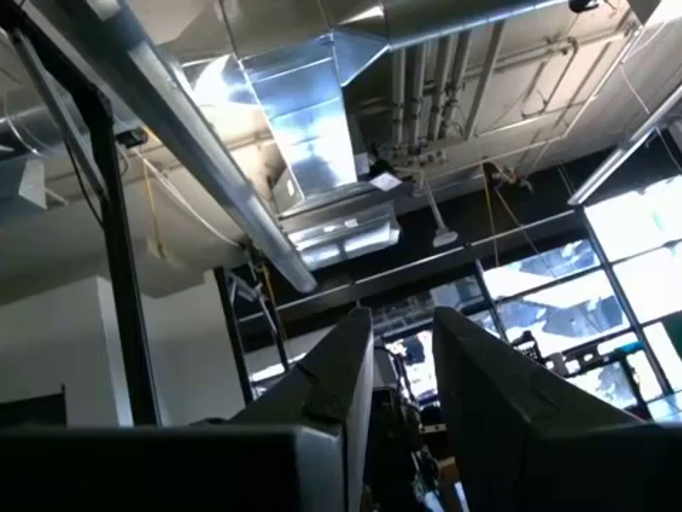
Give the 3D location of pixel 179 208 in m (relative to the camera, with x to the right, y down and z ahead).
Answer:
(-1.016, -0.302, 2.999)

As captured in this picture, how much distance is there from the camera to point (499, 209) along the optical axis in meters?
4.368

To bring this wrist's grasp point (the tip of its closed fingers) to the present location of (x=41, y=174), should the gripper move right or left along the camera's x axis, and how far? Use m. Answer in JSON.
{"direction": "left", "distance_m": 1.495}

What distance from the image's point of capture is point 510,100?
323.7cm

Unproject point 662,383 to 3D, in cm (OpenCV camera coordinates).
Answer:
(276.5, 109.3, 374.2)

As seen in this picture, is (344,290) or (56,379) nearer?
(56,379)

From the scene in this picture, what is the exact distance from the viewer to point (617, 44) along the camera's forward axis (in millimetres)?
2971

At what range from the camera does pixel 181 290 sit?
3808mm

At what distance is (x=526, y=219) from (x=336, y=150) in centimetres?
251.1

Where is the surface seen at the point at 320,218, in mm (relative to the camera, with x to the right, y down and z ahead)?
(-152, -295, 3654)

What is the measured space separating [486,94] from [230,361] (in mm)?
2708

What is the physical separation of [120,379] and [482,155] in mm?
3183

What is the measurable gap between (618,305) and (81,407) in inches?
171.92

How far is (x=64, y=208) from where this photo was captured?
2.729 m

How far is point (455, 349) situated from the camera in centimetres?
8.6

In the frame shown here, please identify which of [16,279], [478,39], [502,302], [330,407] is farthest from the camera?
[502,302]

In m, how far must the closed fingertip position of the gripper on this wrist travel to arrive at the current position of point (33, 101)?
2.359

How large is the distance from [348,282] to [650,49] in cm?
292.4

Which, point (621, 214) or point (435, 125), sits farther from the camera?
point (621, 214)

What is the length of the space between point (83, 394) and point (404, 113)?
2.806m

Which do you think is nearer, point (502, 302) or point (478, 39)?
point (478, 39)

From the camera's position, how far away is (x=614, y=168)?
4228 millimetres

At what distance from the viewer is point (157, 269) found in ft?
11.455

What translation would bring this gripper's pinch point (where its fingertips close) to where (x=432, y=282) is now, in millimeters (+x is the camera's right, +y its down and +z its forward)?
(827, 222, 4063)

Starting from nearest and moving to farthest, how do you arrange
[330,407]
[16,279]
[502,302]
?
[330,407] < [16,279] < [502,302]

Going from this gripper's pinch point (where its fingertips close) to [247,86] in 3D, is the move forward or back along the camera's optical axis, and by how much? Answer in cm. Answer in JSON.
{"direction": "forward", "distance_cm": 189.1}

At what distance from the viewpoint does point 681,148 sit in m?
4.177
